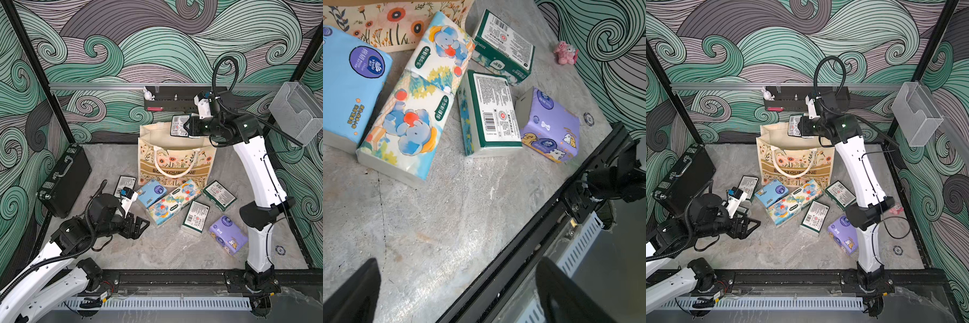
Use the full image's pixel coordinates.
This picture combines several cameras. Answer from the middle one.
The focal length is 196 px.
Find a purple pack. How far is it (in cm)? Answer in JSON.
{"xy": [550, 124], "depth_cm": 39.4}
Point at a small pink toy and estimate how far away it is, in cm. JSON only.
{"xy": [566, 51], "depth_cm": 56.5}
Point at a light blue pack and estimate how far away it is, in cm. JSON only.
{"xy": [330, 85], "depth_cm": 24.5}
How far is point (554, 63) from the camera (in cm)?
58.5
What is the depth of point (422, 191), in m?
0.313
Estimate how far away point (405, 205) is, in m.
0.296
